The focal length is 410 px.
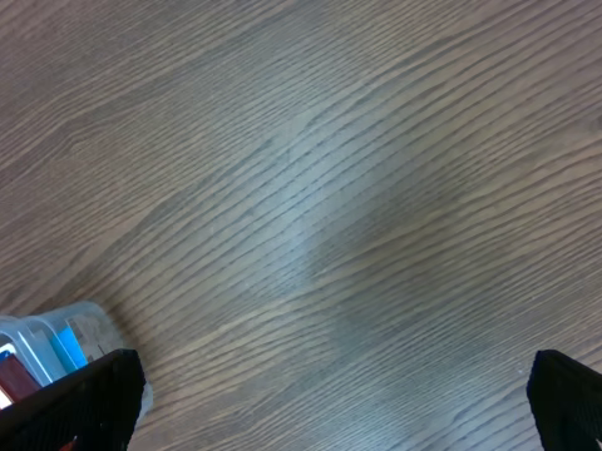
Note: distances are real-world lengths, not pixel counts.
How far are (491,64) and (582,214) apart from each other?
0.481 ft

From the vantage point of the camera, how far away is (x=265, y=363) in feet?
1.188

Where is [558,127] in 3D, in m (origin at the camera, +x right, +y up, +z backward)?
(0.212, 0.081, -0.318)

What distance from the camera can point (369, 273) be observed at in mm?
346

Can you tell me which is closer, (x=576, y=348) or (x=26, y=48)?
(x=576, y=348)

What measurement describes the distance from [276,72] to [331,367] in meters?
0.258

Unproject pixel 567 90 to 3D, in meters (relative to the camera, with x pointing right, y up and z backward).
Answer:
(0.218, 0.111, -0.315)

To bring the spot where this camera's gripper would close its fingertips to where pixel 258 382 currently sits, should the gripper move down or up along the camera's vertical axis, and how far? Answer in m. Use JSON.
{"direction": "down", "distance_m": 0.105}

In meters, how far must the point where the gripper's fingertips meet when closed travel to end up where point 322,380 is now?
0.282

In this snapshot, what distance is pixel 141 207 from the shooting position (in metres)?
0.365

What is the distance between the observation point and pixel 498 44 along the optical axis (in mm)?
319

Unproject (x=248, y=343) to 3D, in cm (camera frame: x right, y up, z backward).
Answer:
(-4.5, -10.4, -36.3)

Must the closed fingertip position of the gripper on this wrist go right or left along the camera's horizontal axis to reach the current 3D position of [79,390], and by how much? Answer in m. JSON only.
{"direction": "left", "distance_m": 0.047}

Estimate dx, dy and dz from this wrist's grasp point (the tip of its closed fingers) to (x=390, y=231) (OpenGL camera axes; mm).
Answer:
(70, 30, -246)

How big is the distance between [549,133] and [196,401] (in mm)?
383

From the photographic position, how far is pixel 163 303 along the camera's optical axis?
1.211 feet

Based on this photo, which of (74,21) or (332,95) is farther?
(74,21)

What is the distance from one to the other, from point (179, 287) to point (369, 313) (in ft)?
0.549

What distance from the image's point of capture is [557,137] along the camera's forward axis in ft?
1.047

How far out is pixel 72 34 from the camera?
36.1cm

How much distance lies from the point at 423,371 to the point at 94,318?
0.283 m

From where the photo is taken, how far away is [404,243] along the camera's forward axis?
0.340 metres

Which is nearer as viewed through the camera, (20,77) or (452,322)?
(452,322)

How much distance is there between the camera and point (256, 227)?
35.4cm

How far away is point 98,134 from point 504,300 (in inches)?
14.88
